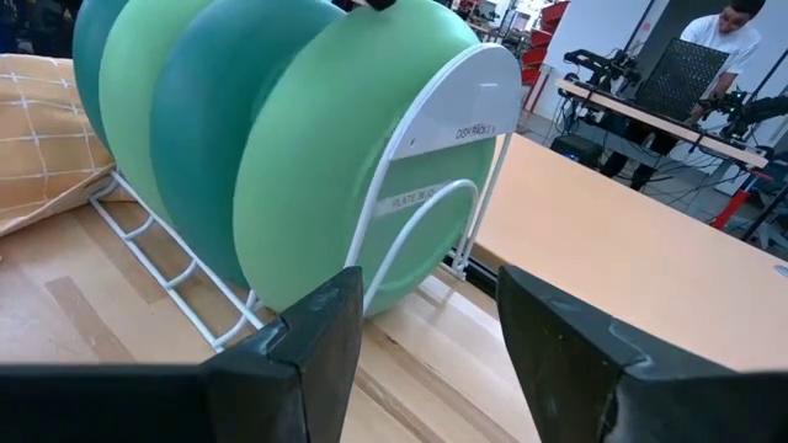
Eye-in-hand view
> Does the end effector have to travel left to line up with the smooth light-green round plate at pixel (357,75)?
Yes.
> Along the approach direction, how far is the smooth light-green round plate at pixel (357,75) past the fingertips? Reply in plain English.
Along where the gripper points, the separation between its tips and the smooth light-green round plate at pixel (357,75) is 4.8 inches.
